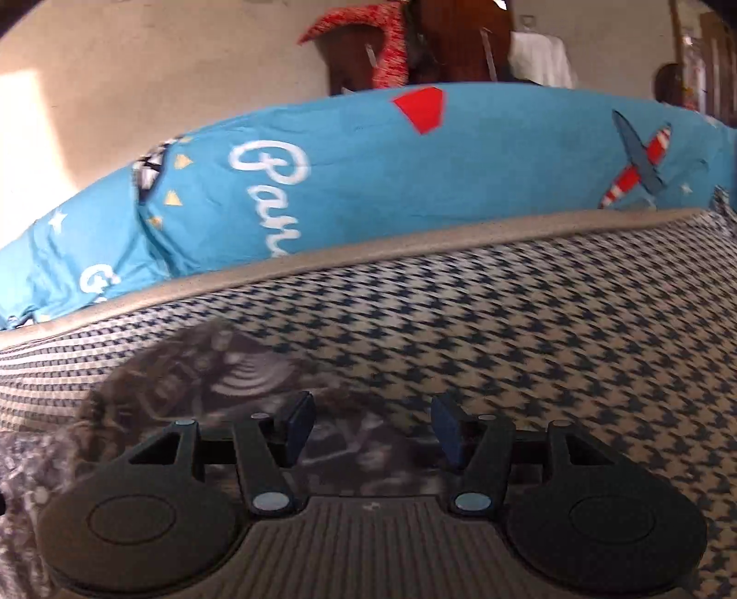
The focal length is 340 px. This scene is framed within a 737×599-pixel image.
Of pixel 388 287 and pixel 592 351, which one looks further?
pixel 388 287

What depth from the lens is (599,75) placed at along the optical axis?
1.08 meters

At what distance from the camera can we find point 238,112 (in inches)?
39.00

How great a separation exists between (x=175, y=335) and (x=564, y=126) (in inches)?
17.37

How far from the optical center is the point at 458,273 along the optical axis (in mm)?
298

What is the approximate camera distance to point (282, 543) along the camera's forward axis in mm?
46

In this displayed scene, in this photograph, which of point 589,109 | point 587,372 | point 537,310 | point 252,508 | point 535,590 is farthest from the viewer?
point 589,109

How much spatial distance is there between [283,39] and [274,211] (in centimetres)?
121.5

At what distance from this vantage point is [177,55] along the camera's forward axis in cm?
73.3

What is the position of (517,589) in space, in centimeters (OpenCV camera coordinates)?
(2.1, 3.9, 3.5)

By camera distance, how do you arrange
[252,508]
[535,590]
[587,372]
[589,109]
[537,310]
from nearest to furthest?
[535,590] < [252,508] < [587,372] < [537,310] < [589,109]

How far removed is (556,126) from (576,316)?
0.784 ft

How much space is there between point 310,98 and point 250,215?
1.15 m

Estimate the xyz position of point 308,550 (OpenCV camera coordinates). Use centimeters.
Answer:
(-1.0, 3.7, 4.5)

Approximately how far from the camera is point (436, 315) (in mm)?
260

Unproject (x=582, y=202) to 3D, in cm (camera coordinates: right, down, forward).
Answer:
(25.2, -14.0, 33.6)

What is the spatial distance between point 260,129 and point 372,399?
30.0 cm

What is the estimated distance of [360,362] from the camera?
239 millimetres

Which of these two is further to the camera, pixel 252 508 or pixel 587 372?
pixel 587 372

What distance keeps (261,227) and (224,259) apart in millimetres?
59

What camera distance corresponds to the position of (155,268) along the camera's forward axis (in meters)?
0.36

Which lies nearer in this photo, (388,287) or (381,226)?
(388,287)

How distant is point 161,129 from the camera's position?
0.81m
